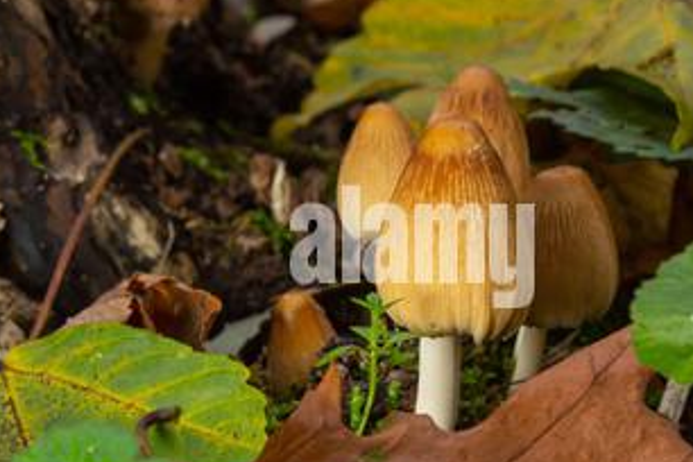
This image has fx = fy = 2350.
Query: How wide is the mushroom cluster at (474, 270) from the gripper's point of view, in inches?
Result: 2.4 in
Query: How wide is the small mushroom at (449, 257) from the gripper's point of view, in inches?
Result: 1.0 in
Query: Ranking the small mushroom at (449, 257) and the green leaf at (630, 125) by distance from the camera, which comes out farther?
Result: The green leaf
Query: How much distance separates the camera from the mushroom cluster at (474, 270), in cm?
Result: 44.8 cm
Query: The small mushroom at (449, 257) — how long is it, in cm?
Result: 5.9 cm
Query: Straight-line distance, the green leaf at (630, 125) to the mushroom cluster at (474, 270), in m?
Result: 0.126 m
